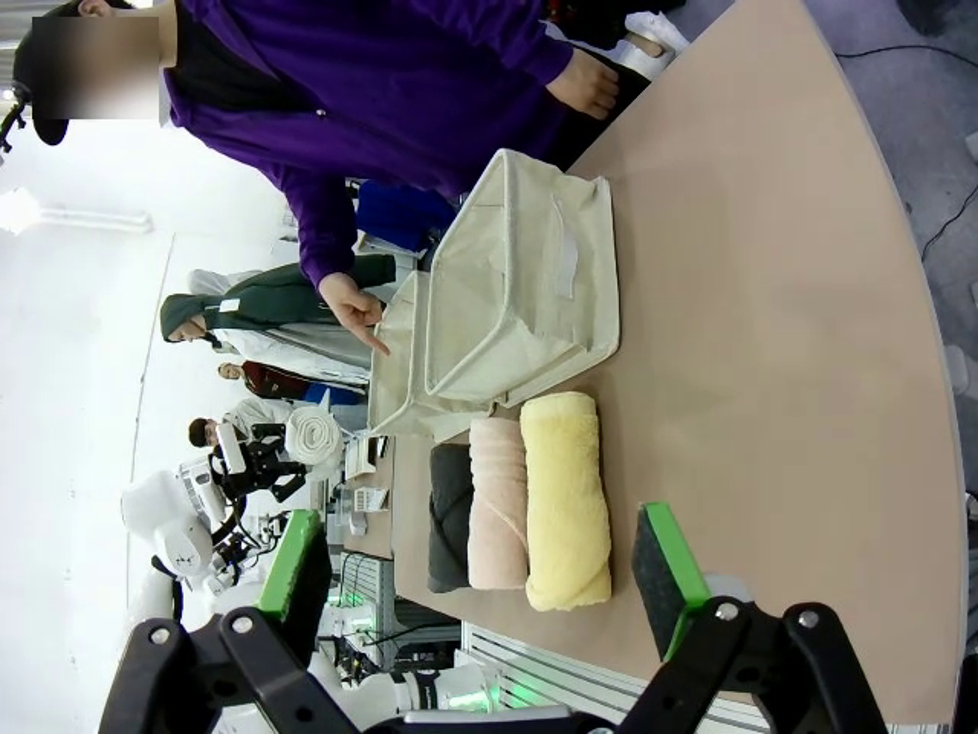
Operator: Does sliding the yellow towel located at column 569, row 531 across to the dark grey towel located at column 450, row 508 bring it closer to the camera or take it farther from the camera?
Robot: farther
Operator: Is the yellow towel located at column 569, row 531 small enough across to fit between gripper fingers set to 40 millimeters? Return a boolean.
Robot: False
